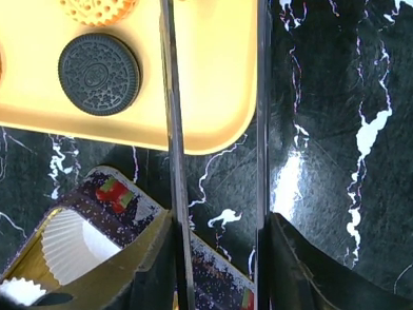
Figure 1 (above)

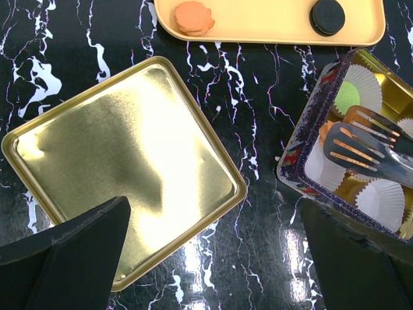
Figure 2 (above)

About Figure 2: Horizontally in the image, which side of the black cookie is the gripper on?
Left.
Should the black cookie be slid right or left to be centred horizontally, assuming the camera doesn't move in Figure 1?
Right.
